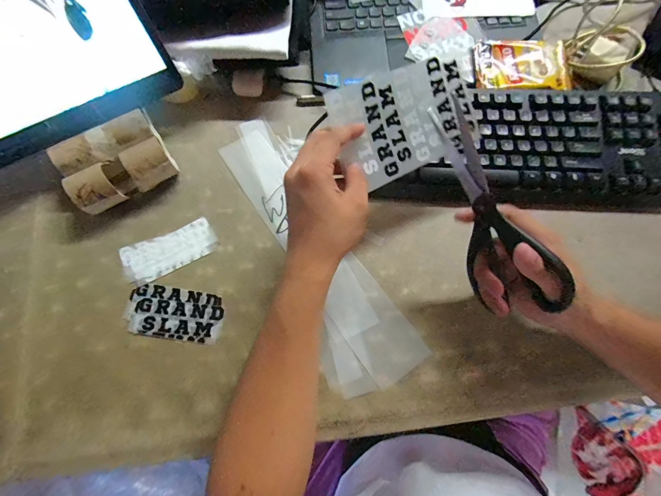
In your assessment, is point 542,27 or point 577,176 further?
point 542,27

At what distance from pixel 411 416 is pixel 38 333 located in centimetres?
39.2

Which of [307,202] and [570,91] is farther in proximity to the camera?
[570,91]

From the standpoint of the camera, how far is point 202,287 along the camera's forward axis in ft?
1.071

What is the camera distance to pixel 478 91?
367 mm

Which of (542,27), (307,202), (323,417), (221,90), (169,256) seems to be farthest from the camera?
(542,27)

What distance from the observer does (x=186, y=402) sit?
11.78 inches

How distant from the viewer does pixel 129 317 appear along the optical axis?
1.038ft

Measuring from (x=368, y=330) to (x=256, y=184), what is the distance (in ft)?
0.701

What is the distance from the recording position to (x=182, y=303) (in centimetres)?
32.3

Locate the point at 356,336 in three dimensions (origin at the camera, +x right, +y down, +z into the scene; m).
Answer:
(0.027, 0.094, 0.320)

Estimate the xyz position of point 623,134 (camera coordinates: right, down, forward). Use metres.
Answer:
(0.342, -0.132, 0.351)

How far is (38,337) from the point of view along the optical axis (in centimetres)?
31.2

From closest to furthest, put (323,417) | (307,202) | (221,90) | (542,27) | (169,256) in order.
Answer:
(307,202) → (323,417) → (169,256) → (221,90) → (542,27)

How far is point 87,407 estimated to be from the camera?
30.1 cm

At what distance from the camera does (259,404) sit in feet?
0.791

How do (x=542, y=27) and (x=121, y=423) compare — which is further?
(x=542, y=27)

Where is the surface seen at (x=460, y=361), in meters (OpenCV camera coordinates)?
(0.136, 0.119, 0.316)

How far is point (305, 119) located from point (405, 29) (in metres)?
0.187

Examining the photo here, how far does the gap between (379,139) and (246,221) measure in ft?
0.571

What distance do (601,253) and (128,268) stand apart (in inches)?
21.00

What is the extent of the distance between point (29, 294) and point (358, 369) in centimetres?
35.8

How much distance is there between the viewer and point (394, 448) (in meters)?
0.379
